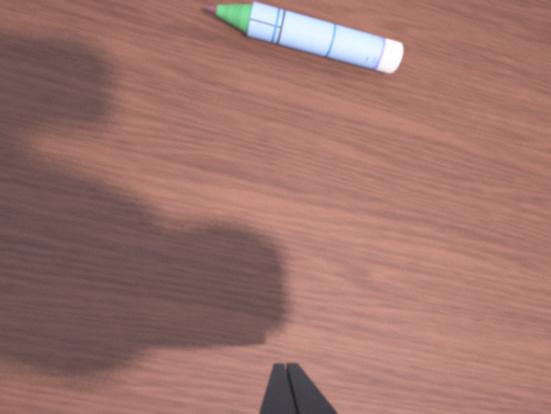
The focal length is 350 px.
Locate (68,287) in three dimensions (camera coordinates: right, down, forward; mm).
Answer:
(-97, 38, 164)

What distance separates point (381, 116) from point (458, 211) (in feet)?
0.23

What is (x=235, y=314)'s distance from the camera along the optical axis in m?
0.17

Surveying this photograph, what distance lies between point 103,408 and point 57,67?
0.17 m

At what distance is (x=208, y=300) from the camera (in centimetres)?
17.4

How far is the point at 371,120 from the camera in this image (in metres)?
0.20

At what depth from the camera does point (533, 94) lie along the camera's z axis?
228mm

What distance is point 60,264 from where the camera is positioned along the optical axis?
16.5 cm

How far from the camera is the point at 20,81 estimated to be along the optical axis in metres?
0.17

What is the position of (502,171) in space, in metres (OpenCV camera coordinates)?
(0.139, -0.021, 0.215)

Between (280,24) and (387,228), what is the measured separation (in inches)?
4.91

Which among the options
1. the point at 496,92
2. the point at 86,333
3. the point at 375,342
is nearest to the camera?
the point at 86,333

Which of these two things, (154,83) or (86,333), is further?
(154,83)

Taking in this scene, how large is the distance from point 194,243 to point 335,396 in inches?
4.14

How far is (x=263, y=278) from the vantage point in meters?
0.18

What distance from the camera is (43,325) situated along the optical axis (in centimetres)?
16.0

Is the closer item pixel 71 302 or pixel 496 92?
pixel 71 302
